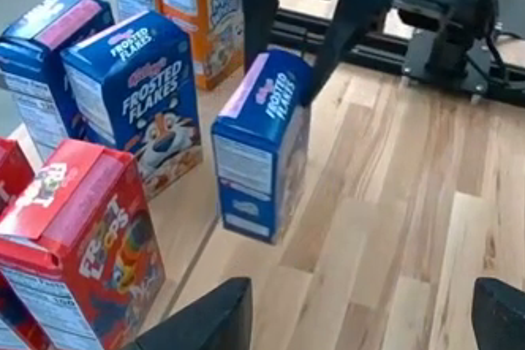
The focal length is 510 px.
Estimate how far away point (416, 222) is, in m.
0.605
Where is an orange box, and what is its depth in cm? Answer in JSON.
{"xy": [201, 3], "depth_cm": 42.1}
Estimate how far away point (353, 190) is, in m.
0.628
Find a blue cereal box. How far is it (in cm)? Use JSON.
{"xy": [261, 124], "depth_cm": 29.0}
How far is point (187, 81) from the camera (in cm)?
36.7
